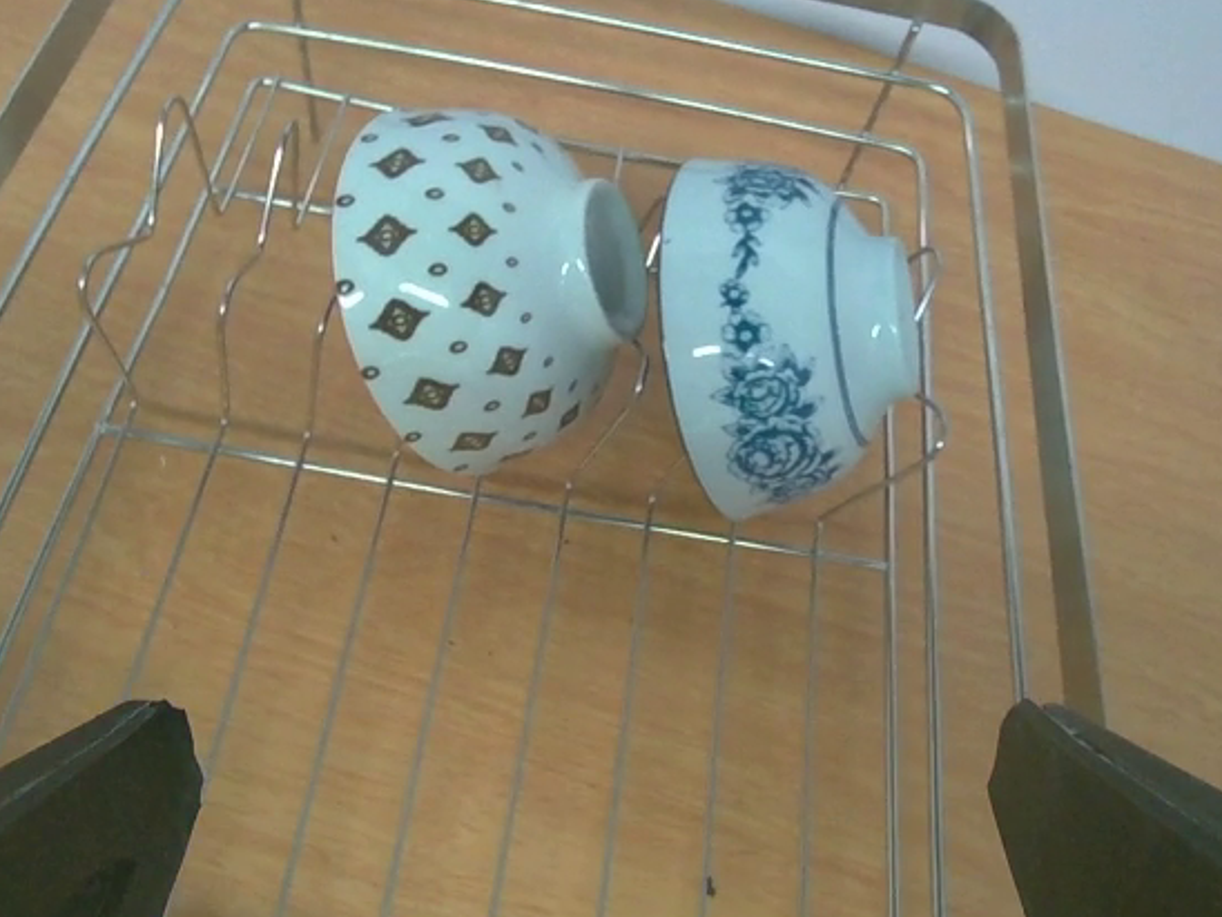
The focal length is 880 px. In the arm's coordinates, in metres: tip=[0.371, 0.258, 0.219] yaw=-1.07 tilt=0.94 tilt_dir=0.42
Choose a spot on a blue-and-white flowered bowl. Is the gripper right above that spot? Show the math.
Blue-and-white flowered bowl: pixel (786, 304)
Going straight down, the gripper lands at: (526, 855)
Gap right in the picture: about 0.058 m
Gap up in the picture: about 0.127 m
Picture right, in the arm's axes = (cos(yaw), sin(yaw)) = (cos(-1.07), sin(-1.07)) = (0.480, -0.877)
Picture up, in the arm's axes = (-sin(yaw), cos(yaw)) = (0.877, 0.480)
Move = gap right * picture right + gap up * picture up = 0.058 * (0.480, -0.877) + 0.127 * (0.877, 0.480) = (0.139, 0.010) m
New position = tip + move = (0.371, 0.258) + (0.139, 0.010) = (0.510, 0.268) m
Distance to move = sqrt(0.139^2 + 0.010^2) = 0.139 m
Lined up (within 0.02 m)? 0.139 >= 0.02, so no
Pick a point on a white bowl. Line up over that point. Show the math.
White bowl: pixel (489, 266)
Going straight down, the gripper lands at: (526, 855)
Gap right in the picture: about -0.020 m
Gap up in the picture: about 0.133 m
Picture right, in the arm's axes = (cos(yaw), sin(yaw)) = (cos(-1.07), sin(-1.07)) = (0.480, -0.877)
Picture up, in the arm's axes = (-sin(yaw), cos(yaw)) = (0.877, 0.480)
Move = gap right * picture right + gap up * picture up = -0.020 * (0.480, -0.877) + 0.133 * (0.877, 0.480) = (0.107, 0.081) m
New position = tip + move = (0.371, 0.258) + (0.107, 0.081) = (0.478, 0.339) m
Distance to move = sqrt(0.107^2 + 0.081^2) = 0.134 m
Lined up to begin with (within 0.02 m)? 0.134 >= 0.02, so no
